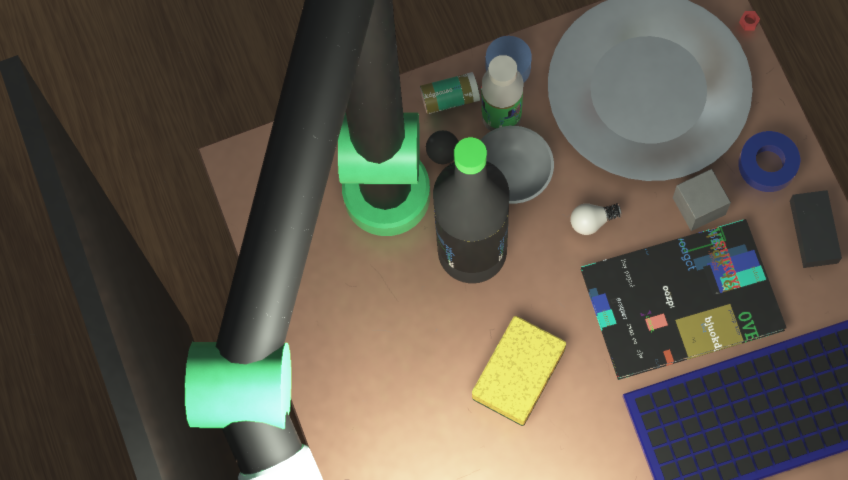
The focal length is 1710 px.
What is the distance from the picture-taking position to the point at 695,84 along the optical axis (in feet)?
6.30

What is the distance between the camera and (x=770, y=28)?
2.64 metres

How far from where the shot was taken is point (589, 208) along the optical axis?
6.069ft

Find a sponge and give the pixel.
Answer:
(518,370)

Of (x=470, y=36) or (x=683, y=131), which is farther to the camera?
(x=470, y=36)

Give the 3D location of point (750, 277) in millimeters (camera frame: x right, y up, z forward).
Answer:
(351, -40, 1842)

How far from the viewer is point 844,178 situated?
2561 mm

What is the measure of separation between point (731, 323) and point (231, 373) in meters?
0.64

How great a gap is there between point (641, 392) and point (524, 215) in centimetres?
23.6

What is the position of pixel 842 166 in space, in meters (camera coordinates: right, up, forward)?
(0.627, 0.110, 2.566)

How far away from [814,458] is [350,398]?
490 mm

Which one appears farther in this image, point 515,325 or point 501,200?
point 515,325

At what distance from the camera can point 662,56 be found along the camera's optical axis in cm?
193.3

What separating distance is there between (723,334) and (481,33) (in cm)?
95.8

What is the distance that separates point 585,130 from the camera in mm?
1901

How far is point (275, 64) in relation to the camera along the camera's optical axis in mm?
2648

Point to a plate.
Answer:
[650, 87]

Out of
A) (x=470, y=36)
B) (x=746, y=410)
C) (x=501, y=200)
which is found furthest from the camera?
(x=470, y=36)

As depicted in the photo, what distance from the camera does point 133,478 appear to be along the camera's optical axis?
8.061ft
